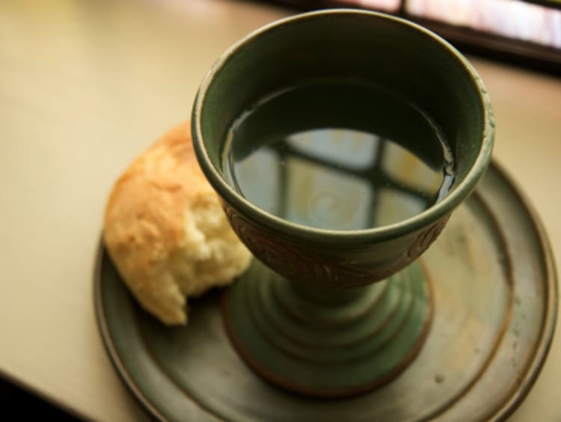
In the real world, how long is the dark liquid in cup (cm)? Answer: 8.8
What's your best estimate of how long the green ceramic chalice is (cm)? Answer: 14.6
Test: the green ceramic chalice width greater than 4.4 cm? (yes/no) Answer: yes
